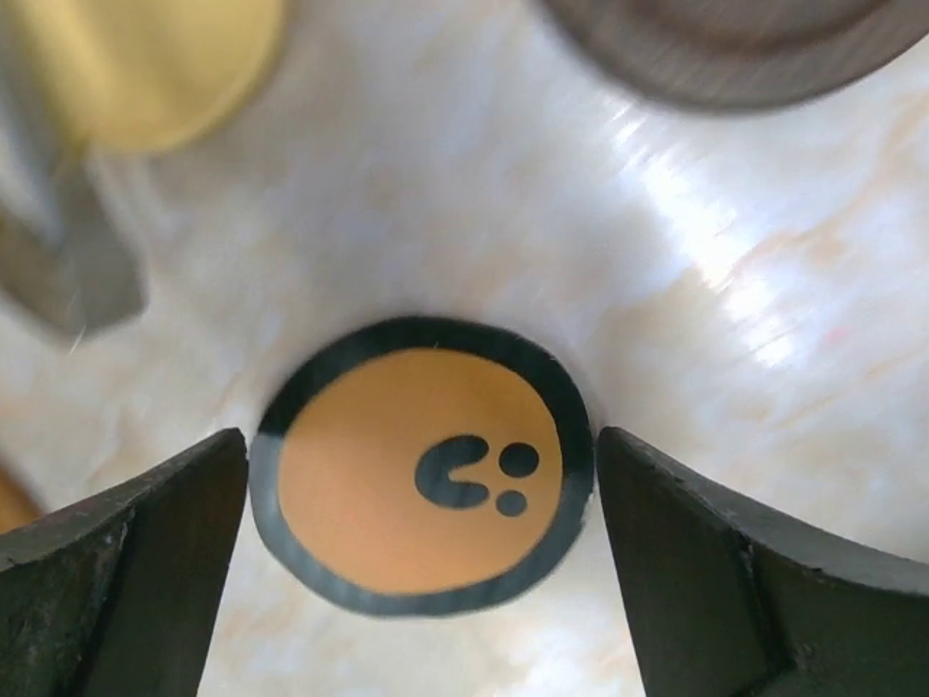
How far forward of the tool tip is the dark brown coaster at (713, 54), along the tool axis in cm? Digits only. 3.8
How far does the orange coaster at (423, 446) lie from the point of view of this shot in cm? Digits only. 15.6
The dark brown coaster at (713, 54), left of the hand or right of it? right
